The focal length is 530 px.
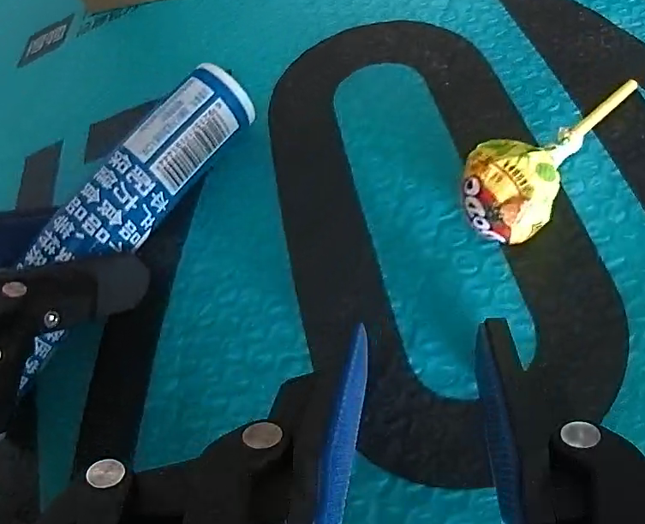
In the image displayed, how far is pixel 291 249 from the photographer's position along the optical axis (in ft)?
0.513

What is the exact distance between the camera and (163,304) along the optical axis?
16.0 cm

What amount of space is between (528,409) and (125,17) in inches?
10.95

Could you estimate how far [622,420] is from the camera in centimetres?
10.4

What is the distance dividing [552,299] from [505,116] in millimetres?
65

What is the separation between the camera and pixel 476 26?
0.597 feet

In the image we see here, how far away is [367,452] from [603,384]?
5.9 centimetres

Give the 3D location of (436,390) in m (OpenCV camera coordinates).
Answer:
(0.027, 0.032, 0.125)

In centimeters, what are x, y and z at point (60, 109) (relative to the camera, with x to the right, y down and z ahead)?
(-13.3, -6.9, 23.1)

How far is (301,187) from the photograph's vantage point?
166 millimetres

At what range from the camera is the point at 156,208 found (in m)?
0.158

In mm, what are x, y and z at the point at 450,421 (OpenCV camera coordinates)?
(29, 39, 120)

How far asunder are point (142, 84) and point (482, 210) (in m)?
0.167

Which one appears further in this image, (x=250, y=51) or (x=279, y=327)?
(x=250, y=51)

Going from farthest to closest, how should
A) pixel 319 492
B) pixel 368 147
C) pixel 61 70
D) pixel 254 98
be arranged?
pixel 61 70 → pixel 254 98 → pixel 368 147 → pixel 319 492

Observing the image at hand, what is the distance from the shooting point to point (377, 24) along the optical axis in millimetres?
195

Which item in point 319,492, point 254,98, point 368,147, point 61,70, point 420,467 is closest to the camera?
point 319,492

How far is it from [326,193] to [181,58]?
0.112m

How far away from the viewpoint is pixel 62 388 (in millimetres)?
156

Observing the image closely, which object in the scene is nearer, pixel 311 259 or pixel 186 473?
pixel 186 473

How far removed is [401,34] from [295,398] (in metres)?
0.151

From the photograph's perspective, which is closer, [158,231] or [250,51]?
[158,231]

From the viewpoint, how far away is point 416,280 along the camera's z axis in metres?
0.140
